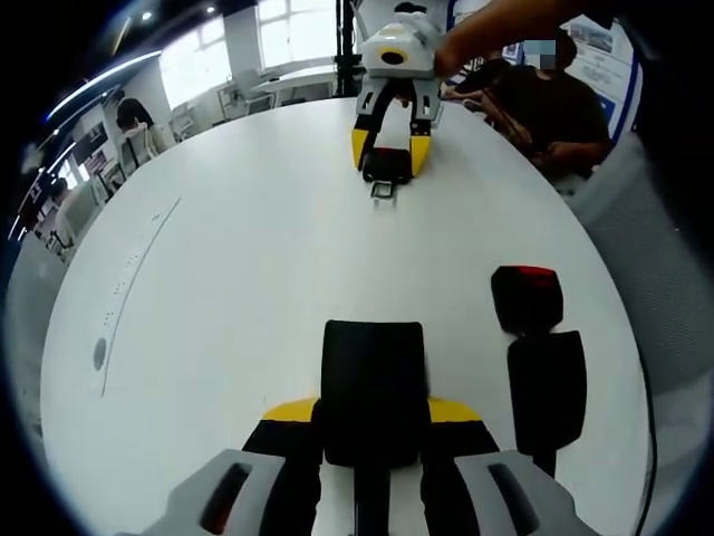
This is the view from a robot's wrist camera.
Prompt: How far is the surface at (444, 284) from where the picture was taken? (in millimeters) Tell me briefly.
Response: 167 mm from the camera.

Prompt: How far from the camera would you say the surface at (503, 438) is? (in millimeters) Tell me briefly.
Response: Somewhere near 107 mm.

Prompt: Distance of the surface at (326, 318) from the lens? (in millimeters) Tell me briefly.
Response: Around 154 mm.

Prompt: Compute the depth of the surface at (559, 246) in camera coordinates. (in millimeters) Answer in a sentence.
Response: I'd say 190 mm.

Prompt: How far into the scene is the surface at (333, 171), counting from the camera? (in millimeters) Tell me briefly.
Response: Roughly 254 mm.

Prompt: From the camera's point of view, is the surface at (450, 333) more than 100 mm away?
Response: Yes

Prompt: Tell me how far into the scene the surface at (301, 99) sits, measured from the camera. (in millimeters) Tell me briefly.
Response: Close to 1707 mm.

